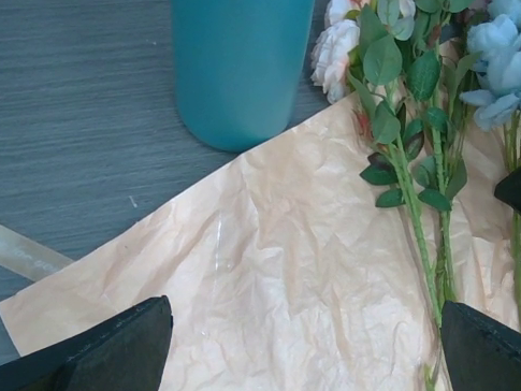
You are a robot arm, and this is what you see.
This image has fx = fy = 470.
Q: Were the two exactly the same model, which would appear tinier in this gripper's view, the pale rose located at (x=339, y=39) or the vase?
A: the pale rose
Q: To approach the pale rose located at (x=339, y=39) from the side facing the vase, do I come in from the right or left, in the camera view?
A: left
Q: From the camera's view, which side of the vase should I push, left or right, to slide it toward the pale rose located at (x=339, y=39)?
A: left
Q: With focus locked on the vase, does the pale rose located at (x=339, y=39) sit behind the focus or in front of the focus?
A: behind the focus
